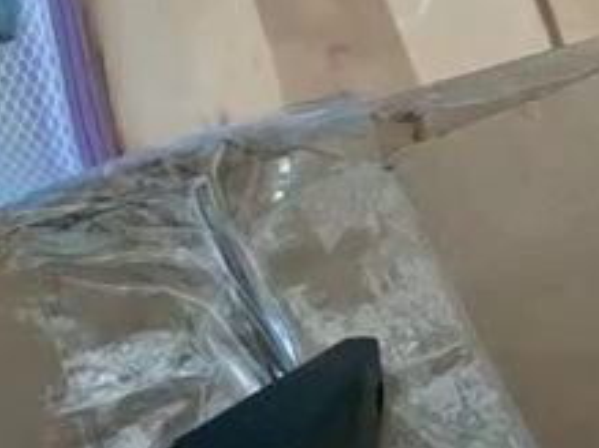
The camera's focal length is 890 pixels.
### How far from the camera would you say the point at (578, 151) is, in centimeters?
Approximately 13 cm.

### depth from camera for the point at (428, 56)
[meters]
Maybe 0.28 m.

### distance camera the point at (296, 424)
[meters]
Depth: 0.08 m.

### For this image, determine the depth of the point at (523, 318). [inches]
About 5 in.

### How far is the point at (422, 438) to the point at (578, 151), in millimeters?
Looks like 50 mm.

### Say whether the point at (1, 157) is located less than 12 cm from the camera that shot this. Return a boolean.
False

